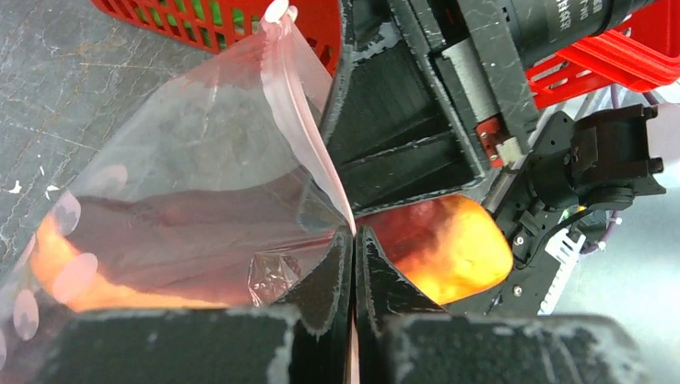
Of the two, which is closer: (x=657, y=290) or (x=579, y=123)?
(x=579, y=123)

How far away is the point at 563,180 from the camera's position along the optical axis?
40.0 cm

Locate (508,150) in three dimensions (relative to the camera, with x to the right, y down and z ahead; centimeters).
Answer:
(5.6, -1.4, 12.8)

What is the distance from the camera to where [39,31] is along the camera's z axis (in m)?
0.365

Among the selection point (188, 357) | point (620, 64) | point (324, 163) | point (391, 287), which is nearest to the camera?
point (188, 357)

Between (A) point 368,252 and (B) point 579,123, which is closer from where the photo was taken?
(A) point 368,252

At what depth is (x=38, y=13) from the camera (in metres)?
0.368

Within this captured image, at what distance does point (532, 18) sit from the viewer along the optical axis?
0.369ft

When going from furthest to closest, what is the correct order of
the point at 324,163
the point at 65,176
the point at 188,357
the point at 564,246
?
the point at 564,246
the point at 65,176
the point at 324,163
the point at 188,357

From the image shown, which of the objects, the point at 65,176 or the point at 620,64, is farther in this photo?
the point at 65,176

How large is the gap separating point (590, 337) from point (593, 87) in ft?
0.960

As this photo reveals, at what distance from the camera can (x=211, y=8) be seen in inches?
12.28

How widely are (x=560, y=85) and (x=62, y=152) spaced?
410mm

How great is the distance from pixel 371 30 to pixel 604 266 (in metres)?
0.490

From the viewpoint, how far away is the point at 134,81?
37.6 cm

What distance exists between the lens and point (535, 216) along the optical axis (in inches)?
17.39

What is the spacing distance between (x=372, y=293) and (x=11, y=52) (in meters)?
0.424

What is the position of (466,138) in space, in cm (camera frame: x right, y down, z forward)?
(4.3, -1.8, 13.2)

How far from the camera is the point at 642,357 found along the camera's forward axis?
1.502 feet

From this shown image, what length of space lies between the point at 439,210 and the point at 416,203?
0.012 meters

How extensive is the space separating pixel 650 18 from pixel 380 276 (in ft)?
0.942

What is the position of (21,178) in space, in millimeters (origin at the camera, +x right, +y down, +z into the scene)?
(-264, -12, 341)

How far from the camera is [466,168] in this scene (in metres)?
0.143
